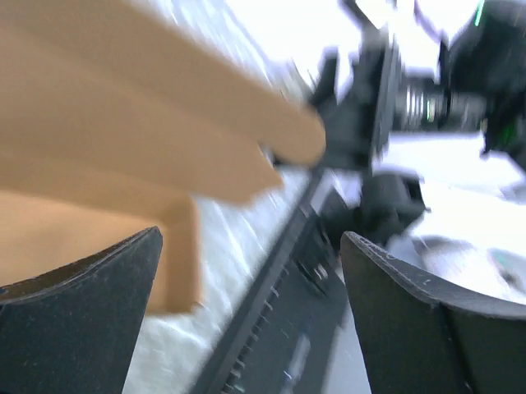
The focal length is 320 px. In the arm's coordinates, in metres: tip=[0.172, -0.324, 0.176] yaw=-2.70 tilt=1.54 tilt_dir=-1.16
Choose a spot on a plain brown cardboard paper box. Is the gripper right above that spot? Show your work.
Plain brown cardboard paper box: at (123, 119)
Going straight down, the gripper lands at: (111, 314)
Offset right in the image ≈ -0.062 m, ignoring height (the point only appears right of the landing spot because of the viewpoint)
Offset up in the image ≈ 0.077 m
Image right, in the arm's axes = (cos(yaw), sin(yaw)) = (cos(-2.70), sin(-2.70)) = (-0.904, -0.427)
Image up, in the arm's axes = (-sin(yaw), cos(yaw)) = (0.427, -0.904)
Move = offset right × image right + offset up × image up = -0.062 × (-0.904, -0.427) + 0.077 × (0.427, -0.904) = (0.089, -0.043) m
Target = tip + move = (0.172, -0.324) + (0.089, -0.043) = (0.261, -0.367) m
Distance to move = √(0.089² + (-0.043)²) = 0.099 m
Lined up (within 0.02 m)? 0.099 ≥ 0.02, so no
